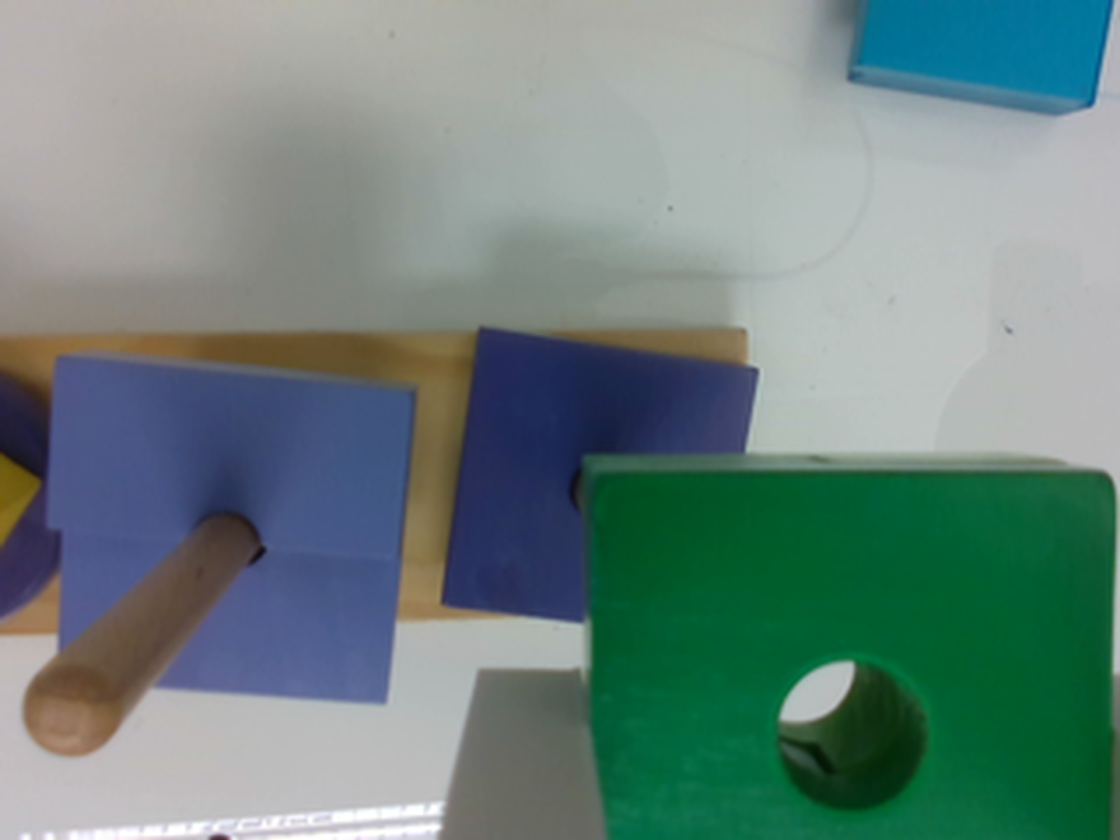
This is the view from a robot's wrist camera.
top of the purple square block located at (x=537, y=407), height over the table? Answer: 3.5 cm
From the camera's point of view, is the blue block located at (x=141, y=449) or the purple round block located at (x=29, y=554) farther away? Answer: the purple round block
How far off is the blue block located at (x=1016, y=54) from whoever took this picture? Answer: 30.4 cm
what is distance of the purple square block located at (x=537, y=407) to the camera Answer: 29.5 cm
